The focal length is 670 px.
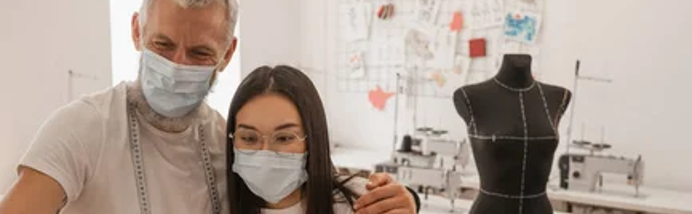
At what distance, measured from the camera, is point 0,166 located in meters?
3.24

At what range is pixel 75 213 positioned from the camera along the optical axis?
121 centimetres

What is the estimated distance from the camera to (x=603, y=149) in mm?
4076

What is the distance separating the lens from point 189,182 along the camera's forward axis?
130cm

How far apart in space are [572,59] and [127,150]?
11.8 ft

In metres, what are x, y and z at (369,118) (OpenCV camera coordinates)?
(0.18, 0.09, 5.18)

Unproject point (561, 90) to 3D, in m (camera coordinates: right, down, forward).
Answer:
(0.93, -0.07, 2.92)

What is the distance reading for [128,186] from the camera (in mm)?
1221

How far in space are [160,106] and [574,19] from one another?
354cm

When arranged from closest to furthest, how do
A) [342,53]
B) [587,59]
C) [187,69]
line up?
[187,69] < [587,59] < [342,53]

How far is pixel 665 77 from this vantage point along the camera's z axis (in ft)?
13.2

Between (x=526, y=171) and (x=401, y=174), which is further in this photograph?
(x=401, y=174)

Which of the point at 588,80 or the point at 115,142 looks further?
the point at 588,80

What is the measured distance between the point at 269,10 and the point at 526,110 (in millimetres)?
2814

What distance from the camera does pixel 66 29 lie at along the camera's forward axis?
349 centimetres

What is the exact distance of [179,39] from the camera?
1191 mm

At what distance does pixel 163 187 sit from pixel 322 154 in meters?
0.32

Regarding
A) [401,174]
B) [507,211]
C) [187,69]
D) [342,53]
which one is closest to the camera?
[187,69]

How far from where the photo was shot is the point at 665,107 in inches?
159

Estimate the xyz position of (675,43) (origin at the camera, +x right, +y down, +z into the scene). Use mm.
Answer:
(1932, -371, 3972)

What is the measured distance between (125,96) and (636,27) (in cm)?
357

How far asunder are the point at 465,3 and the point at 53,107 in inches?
107
